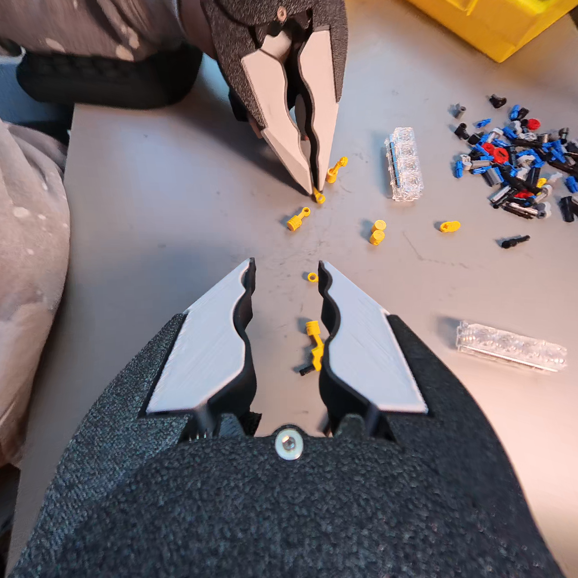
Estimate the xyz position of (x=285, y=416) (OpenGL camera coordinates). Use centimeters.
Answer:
(-0.2, -9.2, -17.4)

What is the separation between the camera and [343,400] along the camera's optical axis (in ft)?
0.230

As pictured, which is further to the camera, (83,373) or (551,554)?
(83,373)

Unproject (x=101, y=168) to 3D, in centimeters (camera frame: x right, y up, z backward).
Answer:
(-17.4, 11.2, -22.5)

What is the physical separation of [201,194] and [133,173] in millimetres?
68

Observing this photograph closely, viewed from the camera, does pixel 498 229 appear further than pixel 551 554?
Yes

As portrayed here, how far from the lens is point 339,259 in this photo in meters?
0.208

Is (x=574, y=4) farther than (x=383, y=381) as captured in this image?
Yes

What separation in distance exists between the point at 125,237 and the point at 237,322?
17.6 centimetres

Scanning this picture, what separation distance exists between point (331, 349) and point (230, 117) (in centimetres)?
26.5

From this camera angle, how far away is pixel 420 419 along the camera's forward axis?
0.199ft

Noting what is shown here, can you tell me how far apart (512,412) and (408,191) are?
0.189 m

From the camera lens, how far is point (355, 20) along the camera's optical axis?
28.9 cm

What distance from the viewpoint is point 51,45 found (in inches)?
9.07

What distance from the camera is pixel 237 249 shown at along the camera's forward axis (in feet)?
0.683

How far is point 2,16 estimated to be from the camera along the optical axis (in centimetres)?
21.2

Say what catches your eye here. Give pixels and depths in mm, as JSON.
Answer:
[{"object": "black axle", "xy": [306, 371], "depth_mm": 177}, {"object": "yellow bin", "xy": [500, 25], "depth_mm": 245}, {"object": "rod", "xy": [319, 197], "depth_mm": 221}]

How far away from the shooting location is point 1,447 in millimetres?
155
